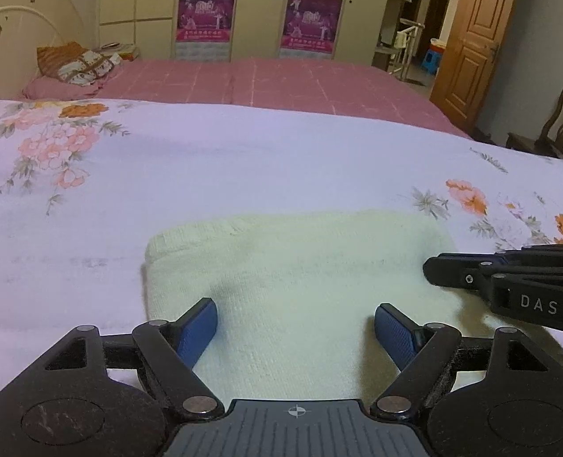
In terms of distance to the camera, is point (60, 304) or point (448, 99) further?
point (448, 99)

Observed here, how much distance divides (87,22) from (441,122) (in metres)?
2.188

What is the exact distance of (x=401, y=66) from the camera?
3.955m

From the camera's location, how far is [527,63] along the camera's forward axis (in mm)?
2051

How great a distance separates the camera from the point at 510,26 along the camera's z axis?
2.115m

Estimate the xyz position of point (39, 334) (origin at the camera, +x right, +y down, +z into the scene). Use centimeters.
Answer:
(-17.1, 7.3, 17.9)

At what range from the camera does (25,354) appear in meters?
0.164

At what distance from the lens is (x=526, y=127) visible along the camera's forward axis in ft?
7.178

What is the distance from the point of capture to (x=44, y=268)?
21.6cm

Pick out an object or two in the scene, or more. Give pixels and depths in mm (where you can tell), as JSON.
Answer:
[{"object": "cream knitted garment", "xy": [297, 260]}, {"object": "pink checked cover", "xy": [297, 87], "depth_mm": 1413}, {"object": "lilac flowered bedsheet", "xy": [209, 172]}]

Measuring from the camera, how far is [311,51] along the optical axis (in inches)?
88.00

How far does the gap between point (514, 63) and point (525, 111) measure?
1.613ft

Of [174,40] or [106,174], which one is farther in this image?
[174,40]

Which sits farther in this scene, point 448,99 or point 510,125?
point 448,99

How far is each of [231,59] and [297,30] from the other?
522 mm

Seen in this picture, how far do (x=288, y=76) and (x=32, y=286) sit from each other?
5.159 ft

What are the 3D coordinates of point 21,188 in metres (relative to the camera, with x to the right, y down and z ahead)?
(-0.265, -0.041, 0.259)

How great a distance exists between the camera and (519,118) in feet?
7.407
